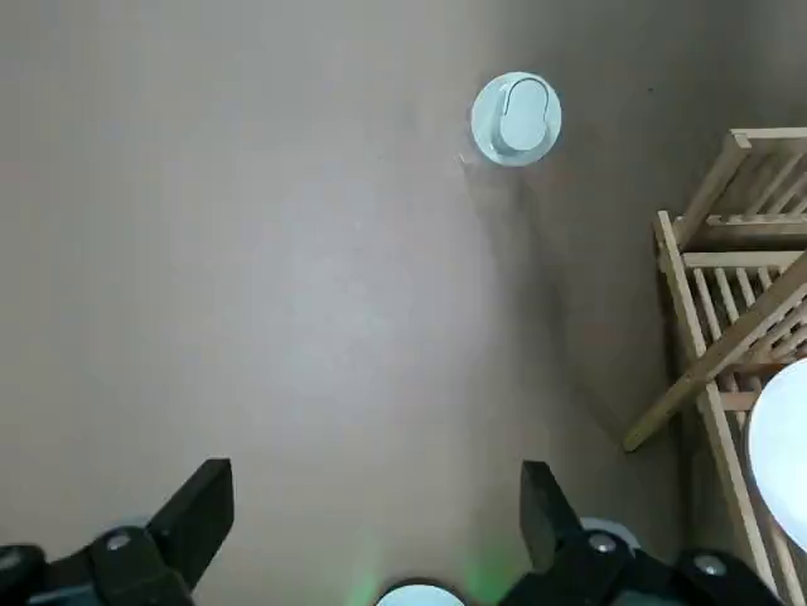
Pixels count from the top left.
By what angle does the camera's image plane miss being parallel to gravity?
75 degrees.

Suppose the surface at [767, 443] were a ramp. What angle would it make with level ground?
34 degrees.

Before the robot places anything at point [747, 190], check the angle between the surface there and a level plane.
42 degrees.

